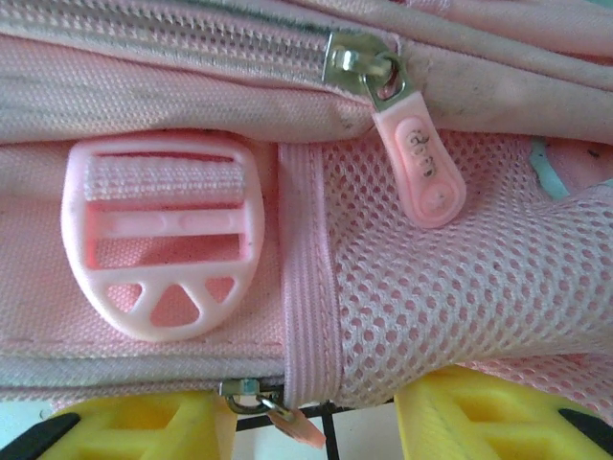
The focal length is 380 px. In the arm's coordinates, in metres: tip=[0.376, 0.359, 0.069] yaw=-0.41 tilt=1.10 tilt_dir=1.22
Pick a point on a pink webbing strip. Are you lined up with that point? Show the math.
Pink webbing strip: at (306, 287)
Going straight down, the gripper lands at: (314, 373)
Offset right in the image ≈ 0.003 m
Offset up in the image ≈ 0.007 m
Image right, in the arm's axes = (cos(yaw), sin(yaw)) = (cos(-0.41), sin(-0.41)) = (0.917, -0.399)
Image up, in the arm's axes = (-sin(yaw), cos(yaw)) = (0.399, 0.917)
Move = offset right · image right + offset up · image up = 0.003 · (0.917, -0.399) + 0.007 · (0.399, 0.917) = (0.006, 0.005) m
New position = tip + move = (0.376, 0.359) + (0.006, 0.005) = (0.382, 0.364) m
Length of the move = √(0.006² + 0.005²) = 0.008 m
Lined up (within 0.02 m)? 0.008 < 0.02, so yes
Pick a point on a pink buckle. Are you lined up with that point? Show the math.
Pink buckle: at (163, 235)
Going straight down, the gripper lands at: (314, 373)
Offset right in the image ≈ -0.020 m
Offset up in the image ≈ 0.011 m
Image right, in the arm's axes = (cos(yaw), sin(yaw)) = (cos(-0.41), sin(-0.41)) = (0.917, -0.399)
Image up, in the arm's axes = (-sin(yaw), cos(yaw)) = (0.399, 0.917)
Move = offset right · image right + offset up · image up = -0.020 · (0.917, -0.399) + 0.011 · (0.399, 0.917) = (-0.014, 0.018) m
New position = tip + move = (0.376, 0.359) + (-0.014, 0.018) = (0.362, 0.377) m
Length of the move = √((-0.014)² + 0.018²) = 0.023 m
Lined up (within 0.02 m)? 0.023 ≥ 0.02, so no
